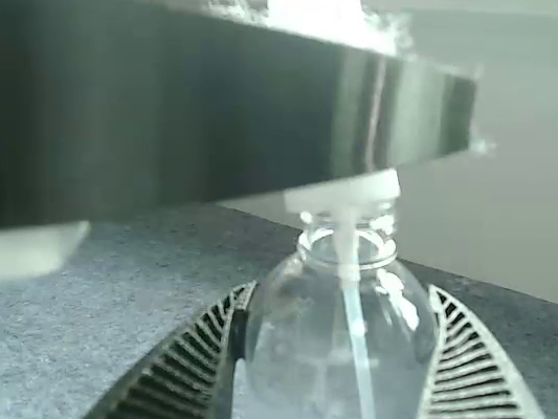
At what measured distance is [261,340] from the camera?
0.12m

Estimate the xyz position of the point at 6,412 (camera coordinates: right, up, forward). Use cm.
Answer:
(-15.8, -11.8, 28.7)

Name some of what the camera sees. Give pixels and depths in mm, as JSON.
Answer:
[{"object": "bottle", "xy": [333, 356], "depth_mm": 108}]

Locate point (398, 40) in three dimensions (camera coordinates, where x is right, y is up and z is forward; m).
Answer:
(0.112, 0.158, 0.434)

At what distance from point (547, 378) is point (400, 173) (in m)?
0.23

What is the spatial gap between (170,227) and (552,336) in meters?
0.40

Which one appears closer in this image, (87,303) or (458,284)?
(87,303)

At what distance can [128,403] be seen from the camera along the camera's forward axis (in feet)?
0.29

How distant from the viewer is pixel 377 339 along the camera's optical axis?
10.7 cm

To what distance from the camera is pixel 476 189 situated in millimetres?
433

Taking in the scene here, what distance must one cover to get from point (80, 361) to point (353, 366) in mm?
279

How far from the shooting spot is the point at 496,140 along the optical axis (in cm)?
41.1

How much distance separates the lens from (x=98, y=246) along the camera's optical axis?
503 mm

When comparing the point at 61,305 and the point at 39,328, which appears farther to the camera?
the point at 61,305

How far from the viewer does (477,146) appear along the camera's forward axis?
421 mm

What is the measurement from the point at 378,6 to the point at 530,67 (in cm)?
14.1

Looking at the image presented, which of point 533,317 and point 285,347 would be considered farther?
point 533,317

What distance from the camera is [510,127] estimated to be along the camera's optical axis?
0.40 m
